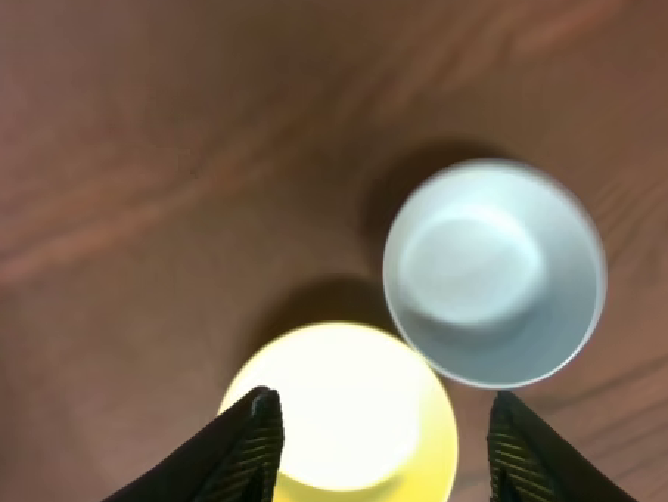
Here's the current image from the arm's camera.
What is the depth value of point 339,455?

0.272 m

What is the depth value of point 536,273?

0.287 m

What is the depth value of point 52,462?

0.277 m

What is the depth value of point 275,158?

0.307 m

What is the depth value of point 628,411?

0.275 m

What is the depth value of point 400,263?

0.293 m

